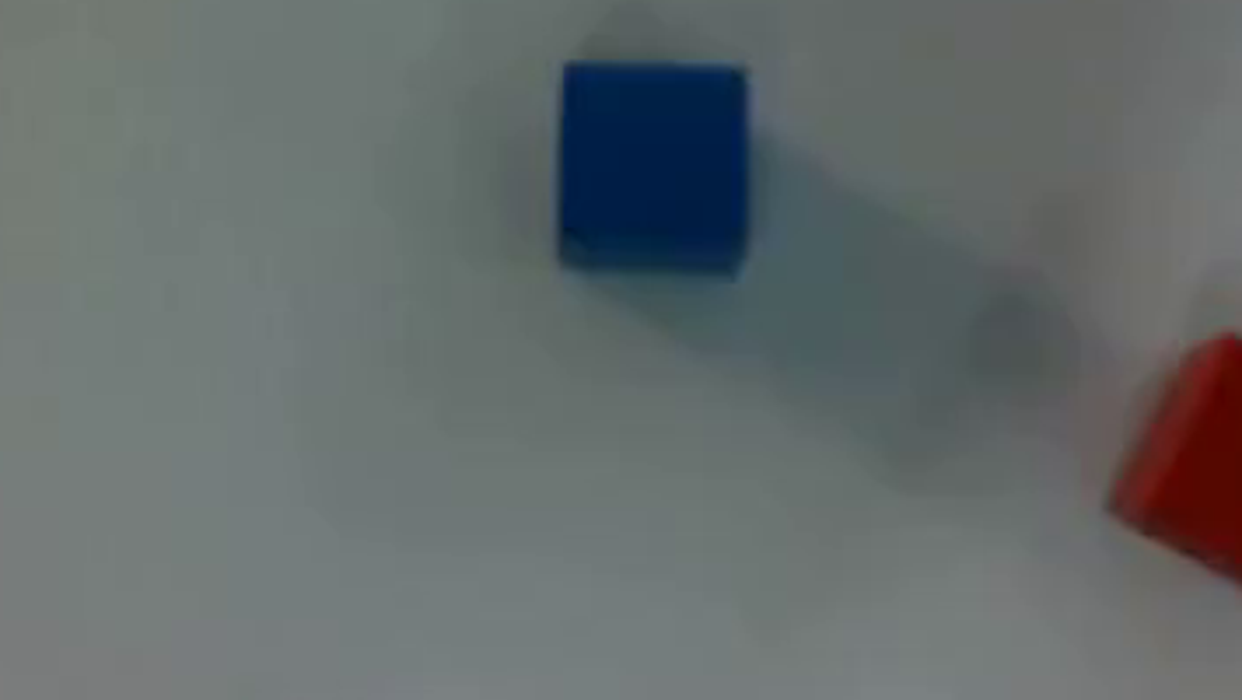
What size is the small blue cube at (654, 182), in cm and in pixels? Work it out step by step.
Physical size ≈ 3.2 cm
Edge pixels: (654, 64), (654, 267)
Size in pixels = 267 − 64 = 203 px
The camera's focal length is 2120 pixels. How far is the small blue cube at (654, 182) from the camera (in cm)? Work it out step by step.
Depth = focal length × physical size ÷ size in pixels = 2120 × 3.2 ÷ 203 = 33.4 cm
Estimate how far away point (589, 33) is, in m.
0.353
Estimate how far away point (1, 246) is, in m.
0.354
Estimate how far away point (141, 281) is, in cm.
35.2
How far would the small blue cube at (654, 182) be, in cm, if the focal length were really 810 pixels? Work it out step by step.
Depth = focal length × physical size ÷ size in pixels = 810 × 3.2 ÷ 203 = 12.8 cm
